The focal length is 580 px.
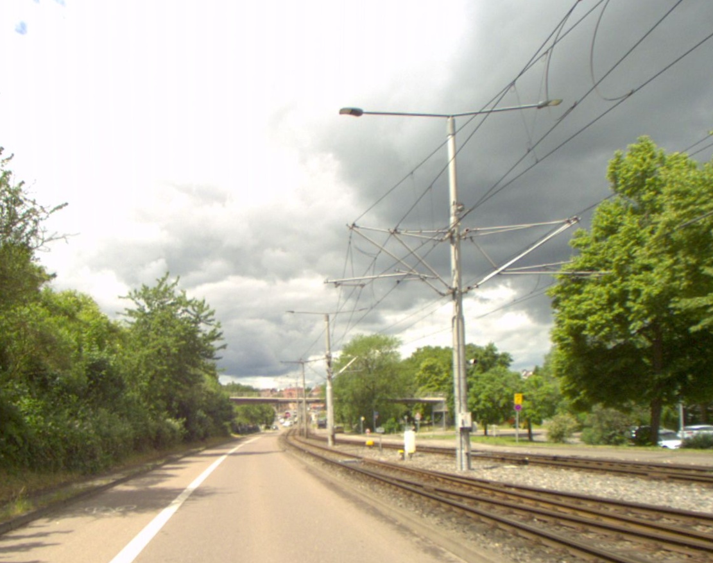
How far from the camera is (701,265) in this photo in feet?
69.9

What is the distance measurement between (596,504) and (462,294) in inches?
337

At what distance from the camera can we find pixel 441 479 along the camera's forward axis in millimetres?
15299

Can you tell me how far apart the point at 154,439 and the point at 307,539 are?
27943 mm

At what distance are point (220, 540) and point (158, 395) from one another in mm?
29305

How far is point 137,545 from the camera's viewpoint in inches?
296

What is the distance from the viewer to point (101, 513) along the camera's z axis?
10.6 meters

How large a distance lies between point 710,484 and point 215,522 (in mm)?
10143

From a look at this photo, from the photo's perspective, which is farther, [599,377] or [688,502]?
[599,377]

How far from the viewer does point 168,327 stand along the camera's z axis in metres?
34.4

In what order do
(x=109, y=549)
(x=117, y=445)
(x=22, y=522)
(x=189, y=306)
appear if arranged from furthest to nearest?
(x=189, y=306) → (x=117, y=445) → (x=22, y=522) → (x=109, y=549)

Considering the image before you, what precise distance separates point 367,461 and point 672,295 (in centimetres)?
1340

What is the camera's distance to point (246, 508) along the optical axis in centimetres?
1129

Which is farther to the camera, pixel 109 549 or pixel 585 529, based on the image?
pixel 585 529

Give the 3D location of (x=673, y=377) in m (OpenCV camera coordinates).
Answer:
(13.76, 4.66, 29.51)

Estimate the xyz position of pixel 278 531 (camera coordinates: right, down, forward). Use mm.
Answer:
(-1252, 3946, 8749)

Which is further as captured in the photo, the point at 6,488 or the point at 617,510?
the point at 6,488

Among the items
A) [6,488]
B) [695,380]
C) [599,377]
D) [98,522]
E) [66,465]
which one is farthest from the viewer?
[599,377]

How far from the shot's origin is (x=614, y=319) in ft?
91.5

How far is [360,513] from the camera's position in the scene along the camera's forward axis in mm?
10522

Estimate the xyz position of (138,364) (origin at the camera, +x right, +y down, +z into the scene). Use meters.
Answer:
(-13.08, 4.63, 33.04)

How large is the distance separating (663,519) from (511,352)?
2882 inches

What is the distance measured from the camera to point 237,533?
8.56m
